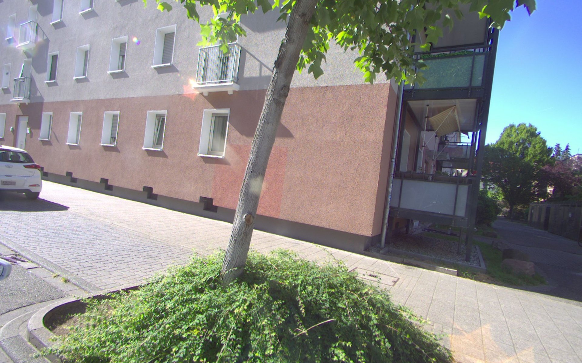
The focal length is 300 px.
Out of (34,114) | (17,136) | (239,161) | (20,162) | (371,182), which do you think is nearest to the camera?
(371,182)

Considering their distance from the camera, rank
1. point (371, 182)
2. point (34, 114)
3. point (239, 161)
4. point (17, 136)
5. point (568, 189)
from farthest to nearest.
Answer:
point (568, 189) > point (17, 136) > point (34, 114) > point (239, 161) > point (371, 182)

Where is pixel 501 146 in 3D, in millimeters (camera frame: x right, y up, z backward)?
(28885, 5762, -41387)

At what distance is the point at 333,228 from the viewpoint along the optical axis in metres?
6.98

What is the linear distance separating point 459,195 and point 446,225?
697 mm

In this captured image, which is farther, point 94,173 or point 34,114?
point 34,114

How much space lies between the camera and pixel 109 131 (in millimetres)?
12353

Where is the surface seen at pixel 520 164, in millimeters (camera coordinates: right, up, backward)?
(30112, 3189, -39393)

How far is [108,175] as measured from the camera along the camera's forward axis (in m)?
11.7

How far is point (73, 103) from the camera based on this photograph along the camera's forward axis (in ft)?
44.1

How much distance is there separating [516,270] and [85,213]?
10.5 m

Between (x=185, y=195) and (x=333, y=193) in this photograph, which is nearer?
(x=333, y=193)

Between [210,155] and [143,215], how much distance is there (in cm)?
263

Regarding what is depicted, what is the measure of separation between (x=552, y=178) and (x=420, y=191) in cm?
3985

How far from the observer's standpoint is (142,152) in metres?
10.7

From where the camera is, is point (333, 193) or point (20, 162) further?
point (20, 162)

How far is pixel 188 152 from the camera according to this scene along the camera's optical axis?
376 inches

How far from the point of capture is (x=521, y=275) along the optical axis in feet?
20.6

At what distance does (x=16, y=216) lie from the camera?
22.1ft

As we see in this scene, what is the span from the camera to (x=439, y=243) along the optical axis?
9.18 meters

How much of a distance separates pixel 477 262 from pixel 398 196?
7.59 feet

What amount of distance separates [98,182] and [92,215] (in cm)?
505

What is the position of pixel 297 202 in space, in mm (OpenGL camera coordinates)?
(139, -311, -7476)
